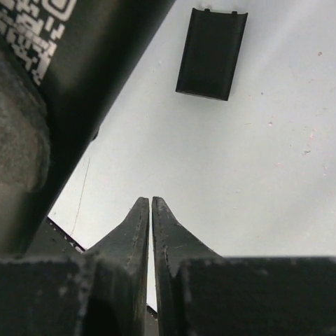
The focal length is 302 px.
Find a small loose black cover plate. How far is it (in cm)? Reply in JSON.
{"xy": [211, 54], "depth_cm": 22.0}
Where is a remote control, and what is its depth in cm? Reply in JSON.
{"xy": [83, 49], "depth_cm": 4.6}
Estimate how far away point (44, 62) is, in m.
0.048
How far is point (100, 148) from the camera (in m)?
0.260
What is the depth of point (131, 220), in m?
0.109
